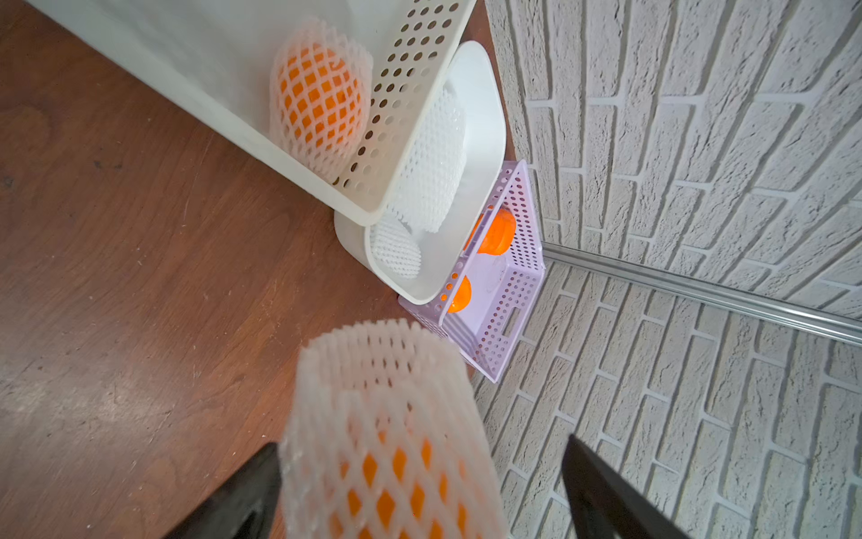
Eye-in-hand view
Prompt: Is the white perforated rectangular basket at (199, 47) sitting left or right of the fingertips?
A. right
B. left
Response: B

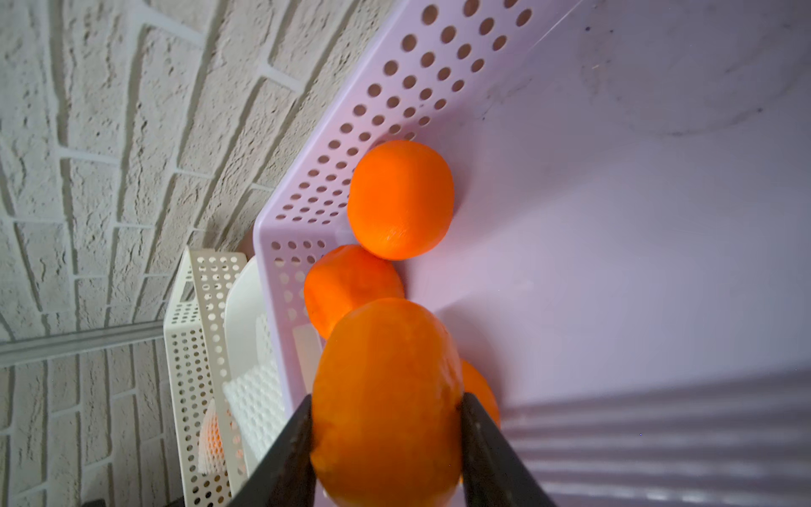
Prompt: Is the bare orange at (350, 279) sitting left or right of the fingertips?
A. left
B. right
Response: A

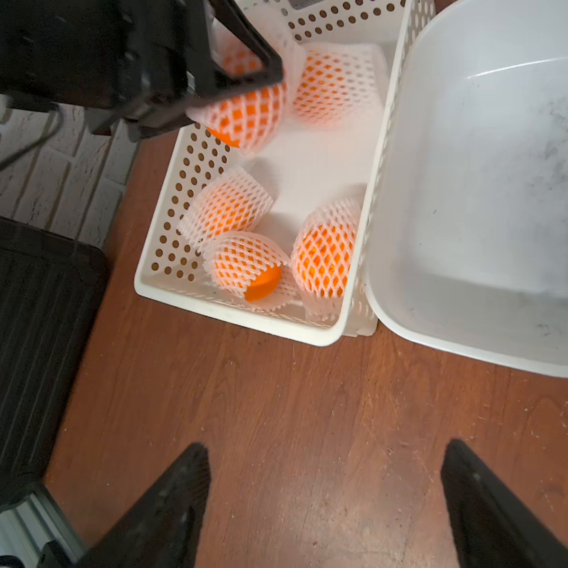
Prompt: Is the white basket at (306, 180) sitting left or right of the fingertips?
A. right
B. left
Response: B

